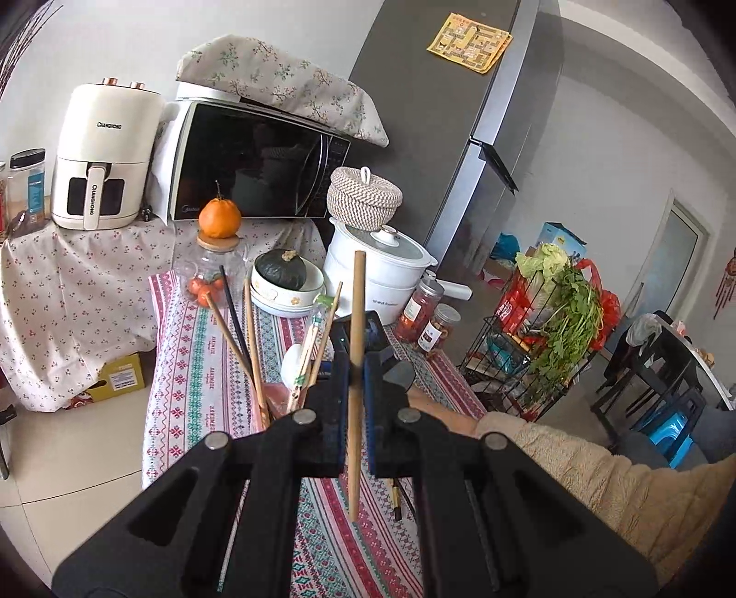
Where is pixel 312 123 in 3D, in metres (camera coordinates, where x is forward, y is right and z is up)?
(0.586, -0.102, 0.396)

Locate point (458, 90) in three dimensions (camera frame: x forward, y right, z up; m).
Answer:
(0.640, 0.303, 0.585)

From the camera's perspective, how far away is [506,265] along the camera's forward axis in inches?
100.71

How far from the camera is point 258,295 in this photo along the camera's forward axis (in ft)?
1.688

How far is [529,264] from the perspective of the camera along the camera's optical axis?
52.5 centimetres

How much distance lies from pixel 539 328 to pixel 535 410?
0.205m

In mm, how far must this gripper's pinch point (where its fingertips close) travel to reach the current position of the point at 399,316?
526

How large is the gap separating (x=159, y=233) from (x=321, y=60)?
793 millimetres

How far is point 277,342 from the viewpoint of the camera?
1.581 feet

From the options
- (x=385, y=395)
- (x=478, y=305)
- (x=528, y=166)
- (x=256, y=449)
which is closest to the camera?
(x=256, y=449)

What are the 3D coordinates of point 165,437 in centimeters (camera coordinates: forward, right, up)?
(25.2, -23.1, -18.0)

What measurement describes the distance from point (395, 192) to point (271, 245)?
0.360m

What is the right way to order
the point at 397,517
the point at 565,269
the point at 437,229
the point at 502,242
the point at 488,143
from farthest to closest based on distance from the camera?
the point at 502,242, the point at 437,229, the point at 488,143, the point at 565,269, the point at 397,517

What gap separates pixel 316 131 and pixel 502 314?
642 mm

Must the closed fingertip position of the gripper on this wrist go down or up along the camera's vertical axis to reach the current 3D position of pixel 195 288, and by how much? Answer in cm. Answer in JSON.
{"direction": "up", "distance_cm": 3.6}

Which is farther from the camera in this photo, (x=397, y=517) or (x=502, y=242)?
(x=502, y=242)

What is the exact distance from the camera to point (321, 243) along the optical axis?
0.882m

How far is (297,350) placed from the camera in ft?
0.999

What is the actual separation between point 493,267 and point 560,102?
2048mm

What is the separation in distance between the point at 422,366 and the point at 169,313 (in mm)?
519

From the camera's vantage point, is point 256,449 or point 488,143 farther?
point 488,143

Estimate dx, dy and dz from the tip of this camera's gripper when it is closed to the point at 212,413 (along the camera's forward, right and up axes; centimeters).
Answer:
(18.2, -18.8, -12.9)

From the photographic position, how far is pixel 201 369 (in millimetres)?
364

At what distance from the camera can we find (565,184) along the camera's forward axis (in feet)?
6.988

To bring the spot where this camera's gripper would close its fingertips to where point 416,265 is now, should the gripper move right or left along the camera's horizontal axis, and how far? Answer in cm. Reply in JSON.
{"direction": "right", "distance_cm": 12.1}

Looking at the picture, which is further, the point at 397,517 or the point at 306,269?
the point at 306,269

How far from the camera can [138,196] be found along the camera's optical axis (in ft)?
1.456
